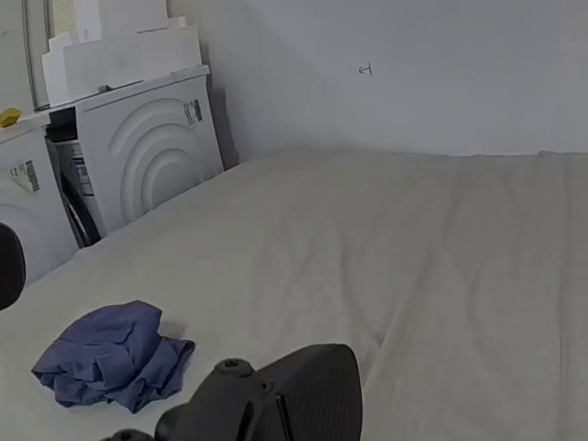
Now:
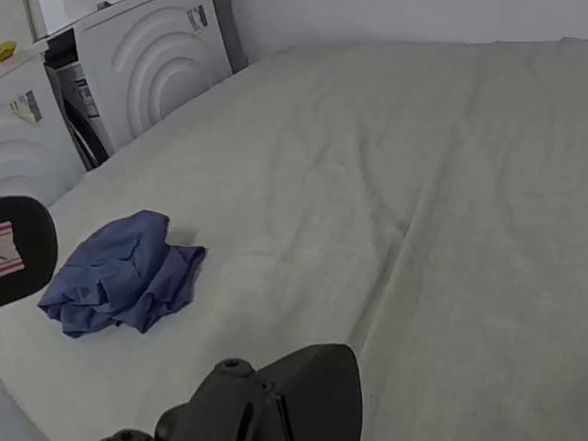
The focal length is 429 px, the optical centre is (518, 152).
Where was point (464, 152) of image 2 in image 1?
[439, 269]
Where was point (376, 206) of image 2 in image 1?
[355, 317]
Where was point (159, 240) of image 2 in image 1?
[152, 330]
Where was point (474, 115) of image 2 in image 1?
[450, 232]
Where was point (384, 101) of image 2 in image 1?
[366, 213]
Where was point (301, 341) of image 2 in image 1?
hidden
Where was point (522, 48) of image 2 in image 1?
[500, 163]
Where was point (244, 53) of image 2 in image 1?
[236, 151]
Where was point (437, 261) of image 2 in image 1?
[409, 372]
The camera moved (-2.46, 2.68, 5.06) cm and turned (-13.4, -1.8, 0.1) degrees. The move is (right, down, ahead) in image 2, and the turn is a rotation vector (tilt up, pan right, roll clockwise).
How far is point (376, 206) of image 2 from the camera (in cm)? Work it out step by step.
Match in image 1: (355, 317)
Lens distortion: too large to triangulate
Depth by eye ≈ 52.3 cm
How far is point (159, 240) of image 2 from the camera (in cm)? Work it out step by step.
Match in image 1: (152, 330)
Lens distortion: too large to triangulate
Depth by eye ≈ 39.9 cm
